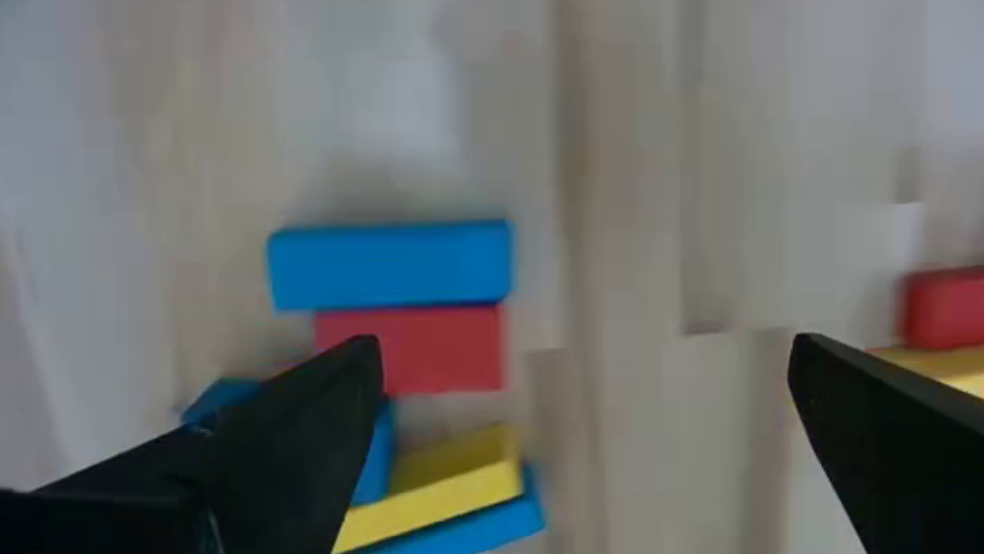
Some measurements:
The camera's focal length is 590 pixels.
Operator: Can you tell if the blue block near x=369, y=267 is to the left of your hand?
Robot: Yes
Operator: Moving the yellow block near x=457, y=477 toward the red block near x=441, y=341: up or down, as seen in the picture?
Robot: Up
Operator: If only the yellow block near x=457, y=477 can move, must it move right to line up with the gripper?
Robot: Yes
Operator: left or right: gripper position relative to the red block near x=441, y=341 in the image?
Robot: Right
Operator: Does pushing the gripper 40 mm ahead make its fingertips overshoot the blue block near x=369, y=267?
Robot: No
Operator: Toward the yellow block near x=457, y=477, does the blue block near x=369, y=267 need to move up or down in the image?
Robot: Down
